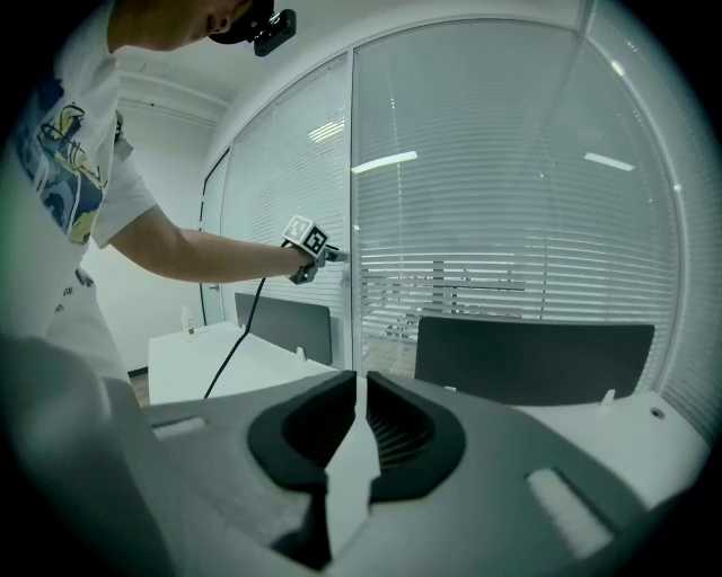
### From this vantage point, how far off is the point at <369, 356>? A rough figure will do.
I'd say 55 centimetres.

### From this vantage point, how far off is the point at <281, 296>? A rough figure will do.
I'd say 74 centimetres.

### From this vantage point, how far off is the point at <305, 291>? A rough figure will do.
I'd say 66 centimetres.

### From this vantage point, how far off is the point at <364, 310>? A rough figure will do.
I'd say 55 centimetres.

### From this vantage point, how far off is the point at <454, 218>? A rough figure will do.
I'd say 41 centimetres.

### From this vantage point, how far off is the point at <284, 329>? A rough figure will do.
I'd say 71 centimetres.

